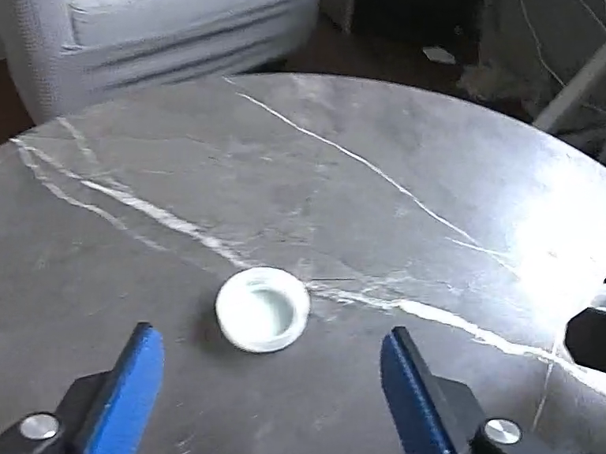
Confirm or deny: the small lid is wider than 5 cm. No
